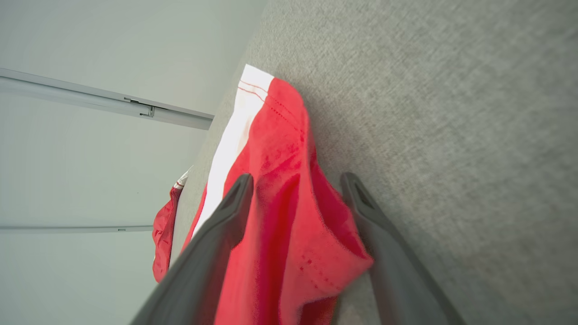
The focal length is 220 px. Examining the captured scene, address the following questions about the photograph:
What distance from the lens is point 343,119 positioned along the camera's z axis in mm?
111

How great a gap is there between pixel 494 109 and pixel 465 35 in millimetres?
29

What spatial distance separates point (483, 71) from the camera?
68mm

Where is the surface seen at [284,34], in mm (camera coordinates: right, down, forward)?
(-3, -102, 178)

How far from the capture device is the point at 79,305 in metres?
0.913

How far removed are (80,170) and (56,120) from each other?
0.246 meters

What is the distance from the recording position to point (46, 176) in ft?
2.342

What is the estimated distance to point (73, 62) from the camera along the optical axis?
18.50 inches

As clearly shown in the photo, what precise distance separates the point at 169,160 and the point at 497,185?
0.907m

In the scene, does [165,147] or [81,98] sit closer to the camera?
[81,98]

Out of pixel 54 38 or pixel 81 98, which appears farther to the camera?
pixel 81 98

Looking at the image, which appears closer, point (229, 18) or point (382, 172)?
point (382, 172)

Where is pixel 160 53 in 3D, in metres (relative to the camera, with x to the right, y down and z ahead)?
(-0.297, -0.250, 0.509)

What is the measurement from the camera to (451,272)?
6.8 cm

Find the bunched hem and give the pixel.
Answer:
(279,225)

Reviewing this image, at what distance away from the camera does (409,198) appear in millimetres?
81

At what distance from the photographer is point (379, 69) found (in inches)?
3.87
